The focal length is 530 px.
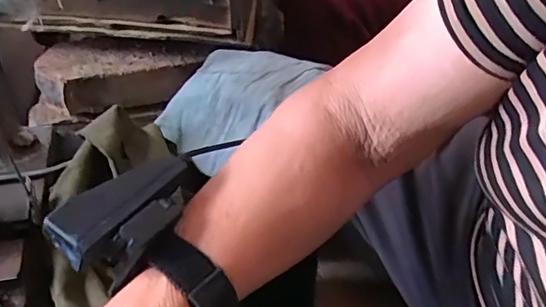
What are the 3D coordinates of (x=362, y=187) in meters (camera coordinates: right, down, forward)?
(0.056, 0.021, 0.333)

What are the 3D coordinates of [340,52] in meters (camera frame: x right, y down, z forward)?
(0.093, -0.140, 0.734)

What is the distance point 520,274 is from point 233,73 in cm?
35.1

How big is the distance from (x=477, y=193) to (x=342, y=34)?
0.372 m

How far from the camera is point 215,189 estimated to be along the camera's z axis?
293mm

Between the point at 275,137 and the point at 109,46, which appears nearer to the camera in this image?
the point at 275,137

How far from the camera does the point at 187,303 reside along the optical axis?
9.78 inches

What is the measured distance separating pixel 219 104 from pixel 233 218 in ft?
0.949

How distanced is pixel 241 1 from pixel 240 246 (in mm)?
387

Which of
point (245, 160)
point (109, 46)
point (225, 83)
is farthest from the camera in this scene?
point (109, 46)

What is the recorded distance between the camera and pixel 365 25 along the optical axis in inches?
29.09

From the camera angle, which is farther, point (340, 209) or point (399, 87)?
point (340, 209)

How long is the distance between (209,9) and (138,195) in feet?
1.243

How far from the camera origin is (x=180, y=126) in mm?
586

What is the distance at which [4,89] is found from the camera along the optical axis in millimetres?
741

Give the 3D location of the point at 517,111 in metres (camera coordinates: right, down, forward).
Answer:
(0.128, -0.022, 0.279)

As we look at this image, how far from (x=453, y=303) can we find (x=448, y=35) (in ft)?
0.676

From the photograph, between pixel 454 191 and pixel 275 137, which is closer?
pixel 275 137

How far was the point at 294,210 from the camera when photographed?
11.45 inches

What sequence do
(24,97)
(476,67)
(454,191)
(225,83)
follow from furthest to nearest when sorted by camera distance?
(24,97) → (225,83) → (454,191) → (476,67)

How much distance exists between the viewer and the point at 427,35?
11.16 inches

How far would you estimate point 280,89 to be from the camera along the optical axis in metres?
0.526

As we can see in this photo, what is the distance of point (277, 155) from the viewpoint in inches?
11.87
